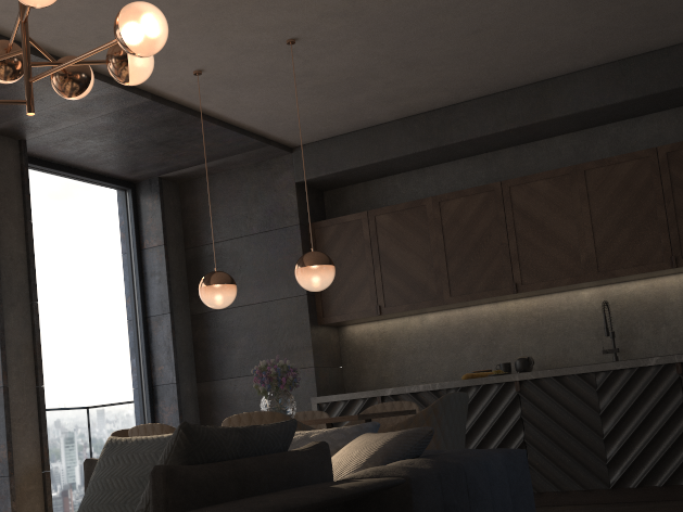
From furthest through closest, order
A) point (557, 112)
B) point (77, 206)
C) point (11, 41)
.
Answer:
point (77, 206) → point (557, 112) → point (11, 41)

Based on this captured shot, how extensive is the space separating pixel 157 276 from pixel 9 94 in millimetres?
2510

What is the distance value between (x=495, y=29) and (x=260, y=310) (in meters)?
3.18

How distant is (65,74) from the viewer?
4189 mm

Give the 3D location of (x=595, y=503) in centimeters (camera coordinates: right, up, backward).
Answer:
(175, -171, -659)

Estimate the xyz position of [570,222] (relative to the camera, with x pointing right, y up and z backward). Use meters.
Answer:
(1.67, 0.24, -7.10)

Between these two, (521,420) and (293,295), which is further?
(293,295)

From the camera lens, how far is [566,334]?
290 inches

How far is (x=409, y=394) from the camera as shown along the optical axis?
23.8ft

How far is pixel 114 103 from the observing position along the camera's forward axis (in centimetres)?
645

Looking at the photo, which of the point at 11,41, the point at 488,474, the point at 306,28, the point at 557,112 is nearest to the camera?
the point at 488,474

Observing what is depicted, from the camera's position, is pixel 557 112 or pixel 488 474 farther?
pixel 557 112

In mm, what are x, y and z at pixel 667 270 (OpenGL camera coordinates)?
(2270, -108, -6811)

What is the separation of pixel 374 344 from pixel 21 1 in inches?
202

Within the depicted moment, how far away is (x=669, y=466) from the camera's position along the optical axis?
6394mm

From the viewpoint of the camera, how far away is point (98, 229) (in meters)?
7.95

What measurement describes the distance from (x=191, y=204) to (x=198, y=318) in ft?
3.35

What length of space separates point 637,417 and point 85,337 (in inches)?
166

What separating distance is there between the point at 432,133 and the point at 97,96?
8.59 feet

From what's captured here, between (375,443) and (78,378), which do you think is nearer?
(375,443)

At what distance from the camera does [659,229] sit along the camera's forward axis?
6.81 meters

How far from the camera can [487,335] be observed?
7660mm

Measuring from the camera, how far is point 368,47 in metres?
6.14
